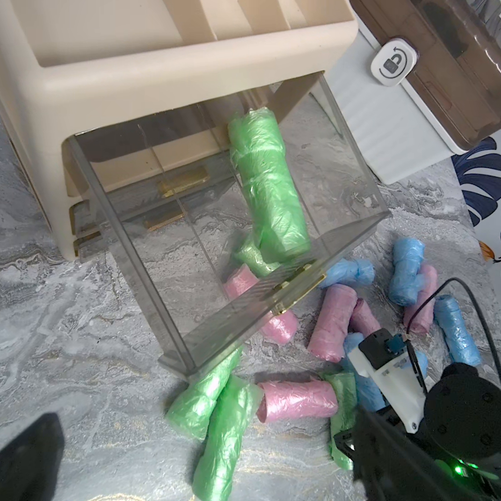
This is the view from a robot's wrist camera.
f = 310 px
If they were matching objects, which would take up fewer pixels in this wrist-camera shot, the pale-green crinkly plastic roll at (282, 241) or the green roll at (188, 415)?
the green roll

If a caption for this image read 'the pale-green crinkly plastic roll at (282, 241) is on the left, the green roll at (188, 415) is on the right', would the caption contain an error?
yes

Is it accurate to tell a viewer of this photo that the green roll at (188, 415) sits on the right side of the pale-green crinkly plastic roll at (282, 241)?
no

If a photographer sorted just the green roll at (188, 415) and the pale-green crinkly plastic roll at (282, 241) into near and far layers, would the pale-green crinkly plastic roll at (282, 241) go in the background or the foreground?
the foreground

